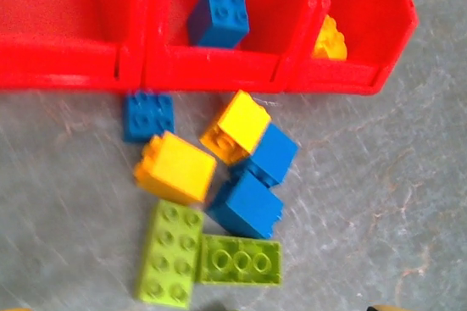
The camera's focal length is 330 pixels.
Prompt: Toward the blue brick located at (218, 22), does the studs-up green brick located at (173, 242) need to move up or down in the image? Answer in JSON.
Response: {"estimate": "up"}

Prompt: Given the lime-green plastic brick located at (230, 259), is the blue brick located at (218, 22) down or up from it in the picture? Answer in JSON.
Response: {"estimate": "up"}

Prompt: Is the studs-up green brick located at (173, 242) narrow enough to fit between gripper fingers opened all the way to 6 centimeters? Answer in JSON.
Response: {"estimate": true}

